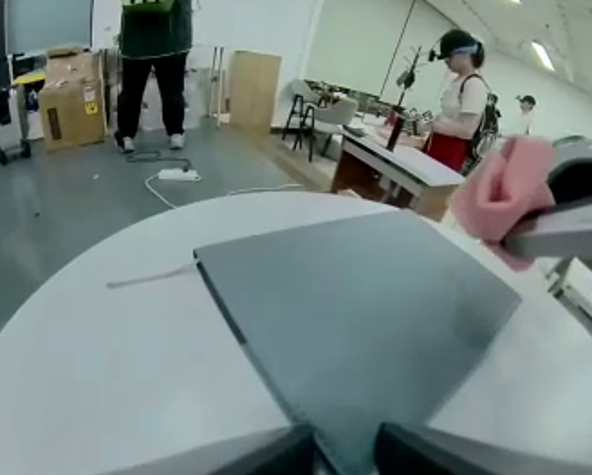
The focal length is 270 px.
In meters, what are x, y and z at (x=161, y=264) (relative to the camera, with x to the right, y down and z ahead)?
(-0.087, 0.015, 0.171)

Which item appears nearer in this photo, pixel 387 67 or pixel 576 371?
pixel 576 371

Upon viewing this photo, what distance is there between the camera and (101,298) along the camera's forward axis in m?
0.142

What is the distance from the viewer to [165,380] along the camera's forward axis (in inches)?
4.37

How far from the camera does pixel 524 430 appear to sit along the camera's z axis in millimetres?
98

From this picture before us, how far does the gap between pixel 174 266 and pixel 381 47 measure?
4.845 m

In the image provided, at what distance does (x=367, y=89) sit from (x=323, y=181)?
2.720 m

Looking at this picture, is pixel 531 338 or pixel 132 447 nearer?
pixel 132 447

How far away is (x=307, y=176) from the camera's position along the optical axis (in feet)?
7.733

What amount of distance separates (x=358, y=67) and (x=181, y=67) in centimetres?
292.2

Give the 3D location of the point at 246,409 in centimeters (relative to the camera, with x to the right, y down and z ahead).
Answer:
(-2.4, 7.3, 10.4)

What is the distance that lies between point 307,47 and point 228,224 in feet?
12.571

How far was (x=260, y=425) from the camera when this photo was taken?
0.325 feet

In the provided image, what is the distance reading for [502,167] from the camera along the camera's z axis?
13.0 centimetres

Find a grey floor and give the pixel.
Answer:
(31, 212)

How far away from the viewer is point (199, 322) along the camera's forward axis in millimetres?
139

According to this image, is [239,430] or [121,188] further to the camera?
[121,188]

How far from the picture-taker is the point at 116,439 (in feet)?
0.286
